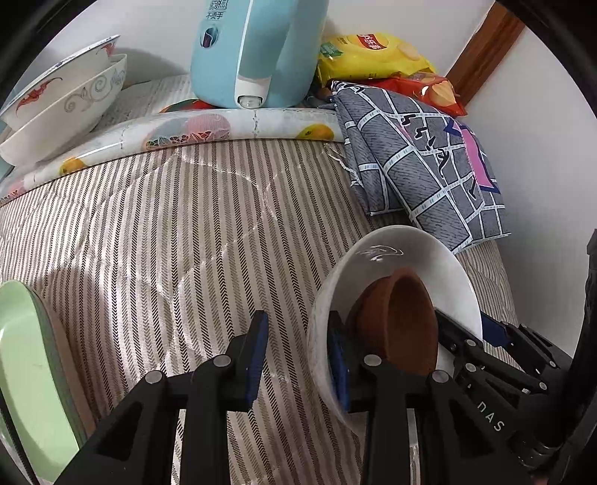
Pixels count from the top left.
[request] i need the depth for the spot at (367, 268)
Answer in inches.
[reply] 5.2 inches.
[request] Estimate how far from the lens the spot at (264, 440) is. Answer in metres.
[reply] The camera is 0.110 metres from the spot at (264, 440).
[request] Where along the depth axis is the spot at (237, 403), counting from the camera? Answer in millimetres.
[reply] Estimated at 62 millimetres.
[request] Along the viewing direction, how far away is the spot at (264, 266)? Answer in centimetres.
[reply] Roughly 15.3 centimetres from the viewpoint.
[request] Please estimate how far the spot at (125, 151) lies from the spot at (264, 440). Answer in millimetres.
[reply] 247 millimetres or so.
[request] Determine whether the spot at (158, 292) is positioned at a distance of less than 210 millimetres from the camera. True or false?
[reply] true
